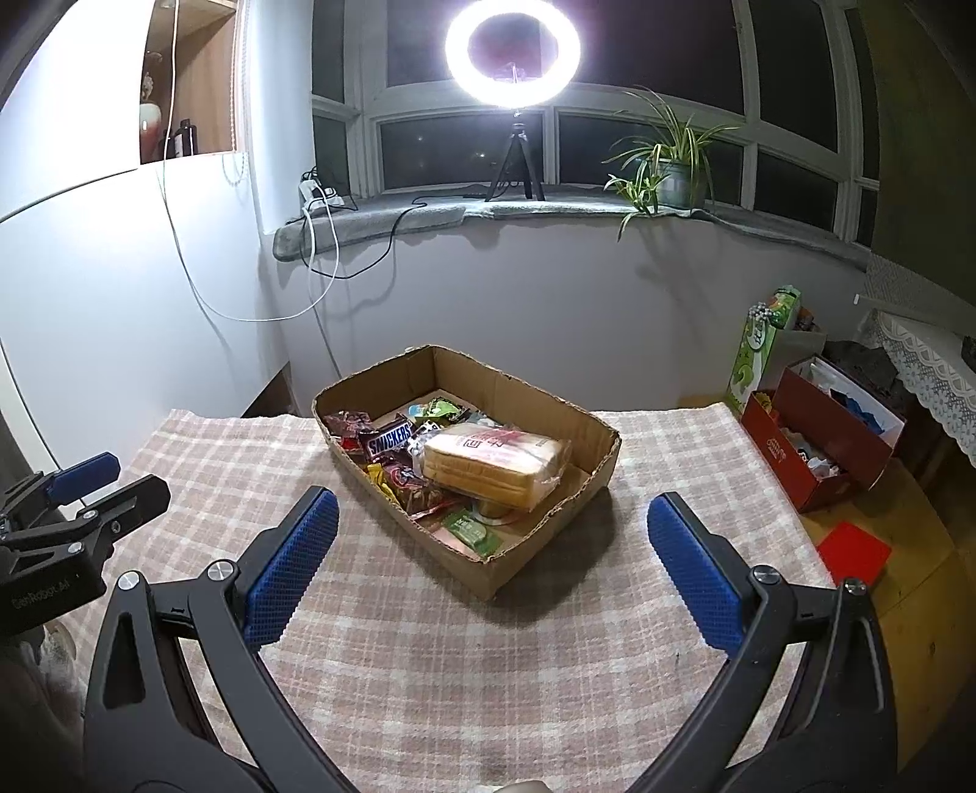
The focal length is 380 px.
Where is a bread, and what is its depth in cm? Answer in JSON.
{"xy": [506, 466], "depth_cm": 26.7}
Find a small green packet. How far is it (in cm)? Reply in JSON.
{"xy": [476, 535], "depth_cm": 27.0}
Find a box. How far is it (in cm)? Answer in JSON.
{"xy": [418, 376], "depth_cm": 43.8}
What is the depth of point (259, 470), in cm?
34.0
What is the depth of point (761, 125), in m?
0.983
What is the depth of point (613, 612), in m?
0.216
